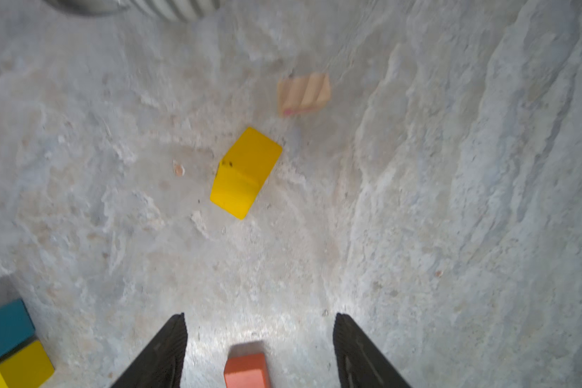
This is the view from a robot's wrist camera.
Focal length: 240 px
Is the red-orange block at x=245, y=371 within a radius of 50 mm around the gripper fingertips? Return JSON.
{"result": false}

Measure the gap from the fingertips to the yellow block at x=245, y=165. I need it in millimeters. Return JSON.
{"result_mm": 86}

